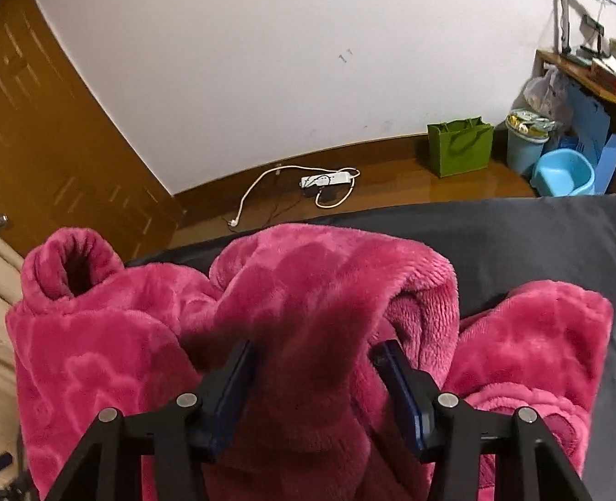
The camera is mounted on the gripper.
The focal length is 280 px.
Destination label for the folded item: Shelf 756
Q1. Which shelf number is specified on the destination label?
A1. Shelf 756

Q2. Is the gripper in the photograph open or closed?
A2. The gripper is open.

Q3. Estimate the distance from the camera to the pink fleece garment near (267,316). Tell me briefly.
A3. 10.3 cm from the camera.

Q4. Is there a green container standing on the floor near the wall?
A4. Yes, there is.

Q5. Camera-to-point (474,317) range? Answer in a sentence.
A5. The camera is 16.9 cm from point (474,317).

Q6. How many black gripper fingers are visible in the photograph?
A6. Two fingers

Q7. Which object lies further away from the lens, point (322,194) or point (285,31)? Answer in a sentence.
A7. My answer is point (322,194).

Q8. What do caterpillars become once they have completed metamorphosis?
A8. Caterpillars become butterflies or moths.

